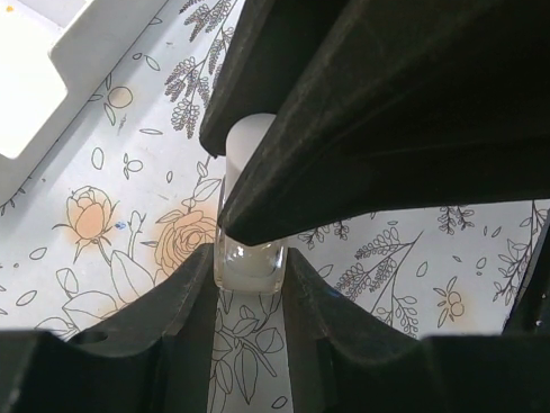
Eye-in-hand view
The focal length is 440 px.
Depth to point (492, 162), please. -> Roughly 77 mm from the viewpoint.
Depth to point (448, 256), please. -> Roughly 168 mm from the viewpoint.
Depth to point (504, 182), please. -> Roughly 77 mm from the viewpoint.
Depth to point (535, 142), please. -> Roughly 74 mm from the viewpoint.
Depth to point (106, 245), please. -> Roughly 153 mm from the viewpoint.
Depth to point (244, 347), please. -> Roughly 152 mm from the viewpoint.
